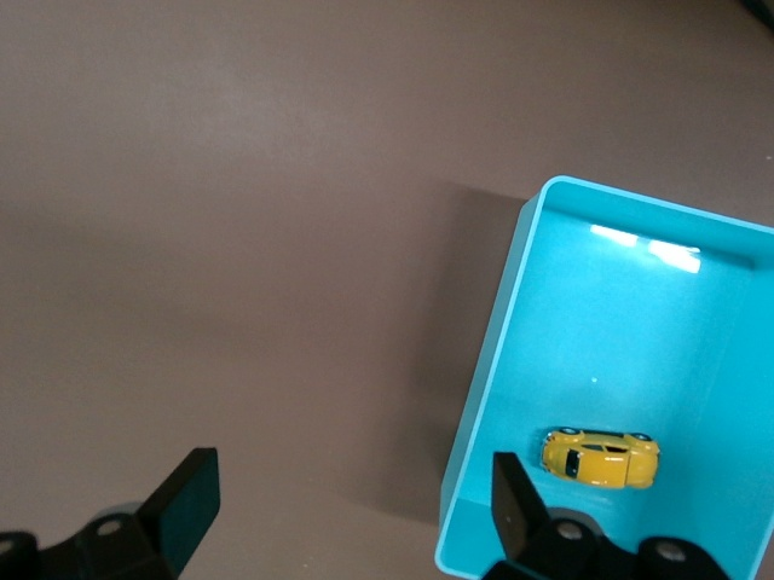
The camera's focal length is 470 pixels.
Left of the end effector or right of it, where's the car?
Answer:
Right
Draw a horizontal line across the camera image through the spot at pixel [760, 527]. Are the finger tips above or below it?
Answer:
Above
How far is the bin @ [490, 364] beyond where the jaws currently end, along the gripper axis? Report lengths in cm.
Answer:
18.6 cm
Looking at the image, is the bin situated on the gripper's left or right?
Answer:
Right
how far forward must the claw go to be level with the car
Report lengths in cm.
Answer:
23.4 cm
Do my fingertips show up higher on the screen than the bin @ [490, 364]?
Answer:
No
